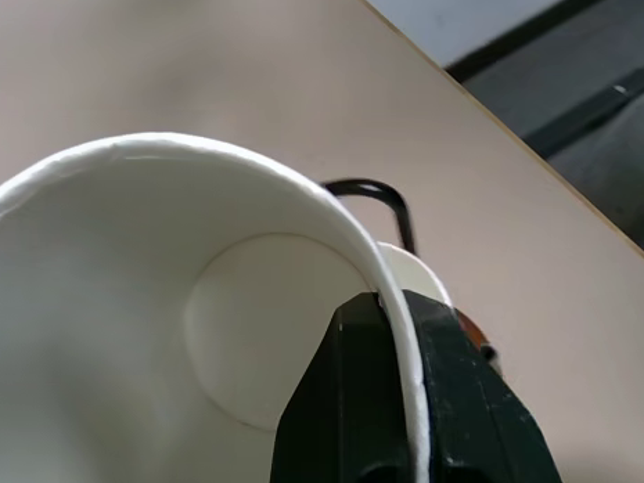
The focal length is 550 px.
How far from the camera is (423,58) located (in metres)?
0.376

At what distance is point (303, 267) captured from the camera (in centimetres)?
11.4

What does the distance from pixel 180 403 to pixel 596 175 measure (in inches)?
17.48

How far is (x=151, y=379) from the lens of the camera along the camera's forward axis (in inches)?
4.77

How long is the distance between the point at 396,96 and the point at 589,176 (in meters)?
0.216

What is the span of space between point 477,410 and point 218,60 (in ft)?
1.328

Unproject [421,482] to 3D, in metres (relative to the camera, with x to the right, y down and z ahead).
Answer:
(0.011, 0.026, 0.057)

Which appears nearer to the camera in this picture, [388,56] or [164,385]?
[164,385]

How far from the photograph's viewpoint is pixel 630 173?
1.447 feet

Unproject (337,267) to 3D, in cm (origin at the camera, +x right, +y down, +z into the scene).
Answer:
(0.3, 0.5, 10.8)

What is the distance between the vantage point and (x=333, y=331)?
0.234ft

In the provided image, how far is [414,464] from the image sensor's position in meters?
0.057

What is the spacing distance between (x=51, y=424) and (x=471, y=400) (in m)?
0.072

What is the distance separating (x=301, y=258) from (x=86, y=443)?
0.054m

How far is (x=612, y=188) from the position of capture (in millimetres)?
456

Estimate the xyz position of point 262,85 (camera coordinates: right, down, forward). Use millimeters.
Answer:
(-43, -112, 398)

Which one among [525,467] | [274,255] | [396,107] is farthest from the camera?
[396,107]

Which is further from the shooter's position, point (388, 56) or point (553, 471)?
point (388, 56)

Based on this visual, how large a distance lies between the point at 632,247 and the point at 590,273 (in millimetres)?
26

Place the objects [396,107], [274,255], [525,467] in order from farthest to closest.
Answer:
[396,107], [274,255], [525,467]

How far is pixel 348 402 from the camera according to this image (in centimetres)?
6.1

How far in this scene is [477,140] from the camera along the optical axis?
1.103ft

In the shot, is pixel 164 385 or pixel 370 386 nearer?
pixel 370 386
